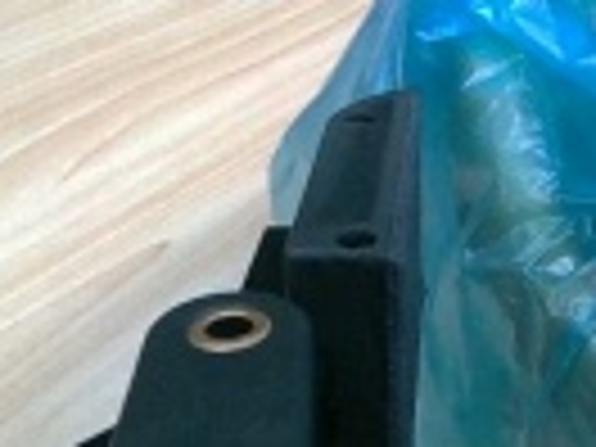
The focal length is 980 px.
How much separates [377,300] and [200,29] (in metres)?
0.373

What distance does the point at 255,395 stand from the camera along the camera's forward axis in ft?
0.217

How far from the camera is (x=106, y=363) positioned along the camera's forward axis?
1.053 ft

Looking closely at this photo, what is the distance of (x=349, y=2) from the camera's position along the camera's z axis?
458 mm

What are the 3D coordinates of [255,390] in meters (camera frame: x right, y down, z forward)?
(-0.002, 0.011, 0.067)

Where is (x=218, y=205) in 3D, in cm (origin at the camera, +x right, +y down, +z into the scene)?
(-2.7, -0.7, 36.8)

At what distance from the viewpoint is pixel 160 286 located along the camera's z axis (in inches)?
13.44

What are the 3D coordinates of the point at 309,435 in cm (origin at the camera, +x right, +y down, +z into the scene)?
(0.1, 1.3, 6.3)

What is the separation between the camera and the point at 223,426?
64 millimetres

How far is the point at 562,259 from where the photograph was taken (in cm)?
10.6

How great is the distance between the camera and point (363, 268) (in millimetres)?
76

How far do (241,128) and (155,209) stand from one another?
2.09 inches

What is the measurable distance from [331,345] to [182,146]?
31.4 cm

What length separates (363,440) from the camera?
8.2 centimetres

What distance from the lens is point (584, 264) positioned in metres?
0.106
